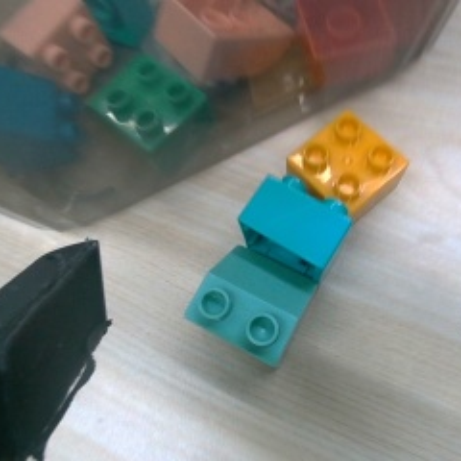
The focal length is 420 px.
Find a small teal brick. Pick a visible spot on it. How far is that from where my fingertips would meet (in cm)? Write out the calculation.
Where the fingertips would meet: at (280, 254), depth ≈ 11.2 cm
Small teal brick: at (254, 294), depth ≈ 12.8 cm
Forward = object depth − fingertip depth = 12.8 − 11.2 = 1.6 cm
Right of the fingertips ≈ -0.7 cm
Down from the fingertips ≈ 1.3 cm
Total distance = √(forward² + right² + down²) = √(1.6² + (-0.7)² + 1.3²) = 2.2 cm
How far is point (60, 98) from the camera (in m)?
0.100
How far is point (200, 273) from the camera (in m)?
0.163
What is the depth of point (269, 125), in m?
0.167
